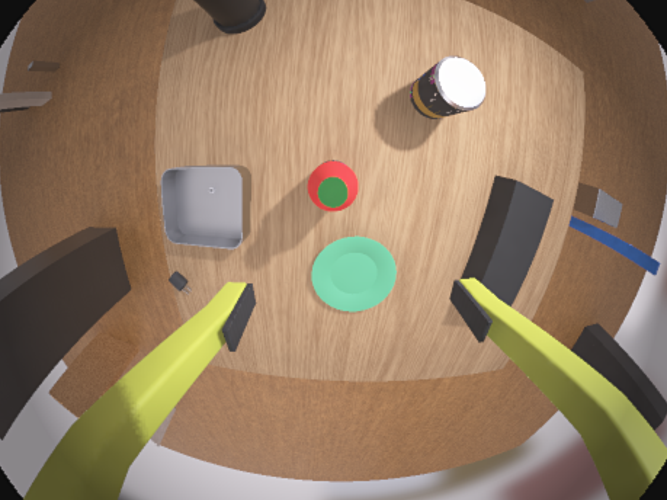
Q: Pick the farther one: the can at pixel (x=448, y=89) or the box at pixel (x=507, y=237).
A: The box.
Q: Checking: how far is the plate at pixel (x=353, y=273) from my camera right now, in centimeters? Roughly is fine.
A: 43 cm.
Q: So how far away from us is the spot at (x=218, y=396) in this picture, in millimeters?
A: 1738 mm.
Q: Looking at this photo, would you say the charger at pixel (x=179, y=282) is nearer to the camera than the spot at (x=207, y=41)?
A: No.
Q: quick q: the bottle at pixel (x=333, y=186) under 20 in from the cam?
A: Yes.
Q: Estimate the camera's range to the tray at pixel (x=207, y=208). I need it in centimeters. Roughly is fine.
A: 38 cm.
